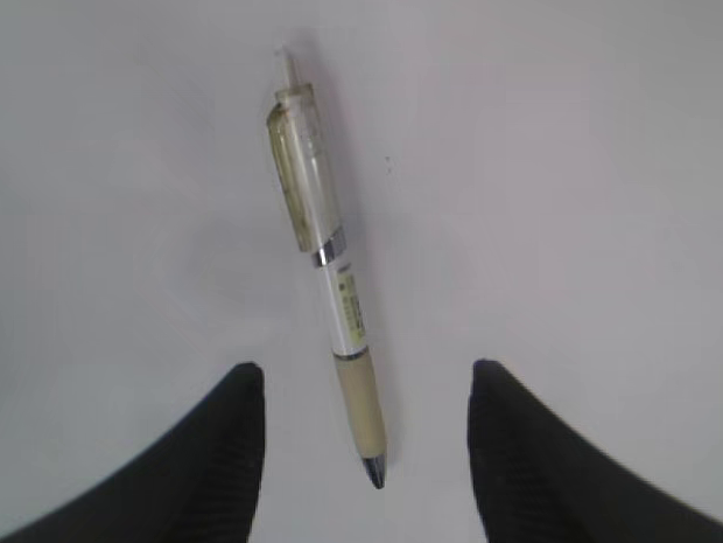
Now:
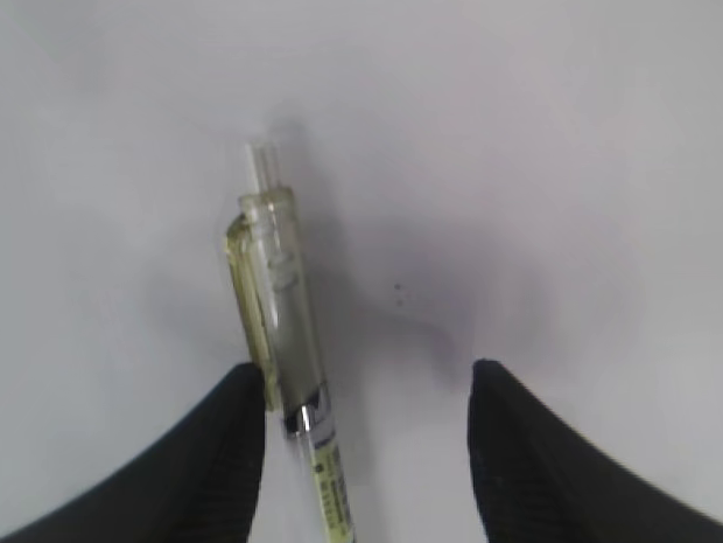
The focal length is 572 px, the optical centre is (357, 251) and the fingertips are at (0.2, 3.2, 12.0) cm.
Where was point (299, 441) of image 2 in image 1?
[326, 269]
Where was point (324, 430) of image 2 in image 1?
[343, 260]
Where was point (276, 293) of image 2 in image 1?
[306, 160]
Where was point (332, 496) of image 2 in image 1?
[351, 308]
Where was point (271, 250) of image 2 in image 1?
[300, 127]
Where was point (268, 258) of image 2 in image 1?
[299, 134]
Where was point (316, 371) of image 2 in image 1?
[335, 219]
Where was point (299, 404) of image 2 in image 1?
[324, 241]
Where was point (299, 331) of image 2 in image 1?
[322, 188]
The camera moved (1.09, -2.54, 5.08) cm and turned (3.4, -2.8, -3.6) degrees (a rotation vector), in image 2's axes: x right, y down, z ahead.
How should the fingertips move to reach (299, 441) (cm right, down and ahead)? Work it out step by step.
Match in image 1: (326, 269)
Lens distortion: small
With the camera's turn undone = (326, 269) rotated by (-3.4, 2.8, 3.6) degrees = (352, 302)
Shift in y = 302 - 441 = -139 px
Pixels from centre = 302 - 251 = 51 px
Depth = (focal length * move down - pixels from centre * move ahead) / shift = (572 * (-2.54) - 51 * 5.08) / (-139) = (-1452.88 - 259.08) / (-139) = -1711.96 / (-139) = 12.3 cm
Right of the camera = (x - centre x) * depth / focal length = (299 - 357) * 12.3 / 572 = -1.2 cm
Down from the camera = (y - centre y) * depth / focal length = (441 - 251) * 12.3 / 572 = 4.1 cm
From the fingertips = (right, down, depth) - fingertips = (-1.2, 4.1, 12.3) - (0.2, 3.2, 12.0) = (-1.4, 0.9, 0.3) cm
Between the fingers? yes
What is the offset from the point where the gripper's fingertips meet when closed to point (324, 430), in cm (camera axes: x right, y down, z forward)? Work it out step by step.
Match in image 1: (343, 260)
Lens distortion: small
With the camera's turn undone = (343, 260) rotated by (-3.4, 2.8, 3.6) degrees = (369, 294)
Shift in y = 294 - 430 = -136 px
Pixels from centre = 294 - 251 = 43 px
Depth = (focal length * move down - pixels from centre * move ahead) / shift = (572 * (-2.54) - 43 * 5.08) / (-136) = (-1452.88 - 218.44) / (-136) = -1671.32 / (-136) = 12.3 cm
Right of the camera = (x - centre x) * depth / focal length = (324 - 357) * 12.3 / 572 = -0.7 cm
Down from the camera = (y - centre y) * depth / focal length = (430 - 251) * 12.3 / 572 = 3.8 cm
From the fingertips = (right, down, depth) - fingertips = (-0.7, 3.8, 12.3) - (0.2, 3.2, 12.0) = (-0.9, 0.6, 0.3) cm
Between the fingers? yes
